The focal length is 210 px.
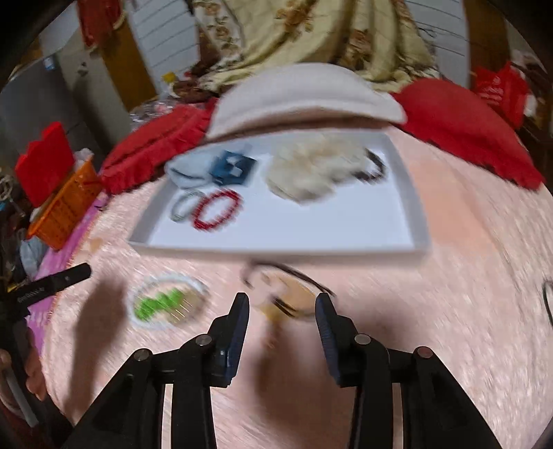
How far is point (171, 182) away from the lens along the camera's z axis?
0.995 feet

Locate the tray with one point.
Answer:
(277, 247)

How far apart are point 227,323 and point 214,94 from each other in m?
0.919

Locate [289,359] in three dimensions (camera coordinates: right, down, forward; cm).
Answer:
(0.8, 8.6, 14.5)

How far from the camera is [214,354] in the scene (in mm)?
73

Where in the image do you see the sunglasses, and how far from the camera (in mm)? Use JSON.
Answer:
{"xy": [294, 297], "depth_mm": 175}

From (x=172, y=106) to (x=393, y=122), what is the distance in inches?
34.66

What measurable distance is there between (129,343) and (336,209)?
0.898 feet

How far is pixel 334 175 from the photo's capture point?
0.737ft

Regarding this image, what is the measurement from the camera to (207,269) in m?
0.210

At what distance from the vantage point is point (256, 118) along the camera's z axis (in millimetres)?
341

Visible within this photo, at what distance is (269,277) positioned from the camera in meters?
0.188

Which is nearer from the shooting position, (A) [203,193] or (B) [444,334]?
(B) [444,334]

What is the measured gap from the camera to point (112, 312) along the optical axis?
0.662 ft

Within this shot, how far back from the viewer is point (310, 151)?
24.5cm

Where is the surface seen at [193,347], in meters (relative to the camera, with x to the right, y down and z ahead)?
(-0.033, 0.040, 0.071)

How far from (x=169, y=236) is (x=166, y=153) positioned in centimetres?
19.8

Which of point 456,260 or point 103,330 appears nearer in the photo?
point 456,260

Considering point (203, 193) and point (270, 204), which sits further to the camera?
point (203, 193)
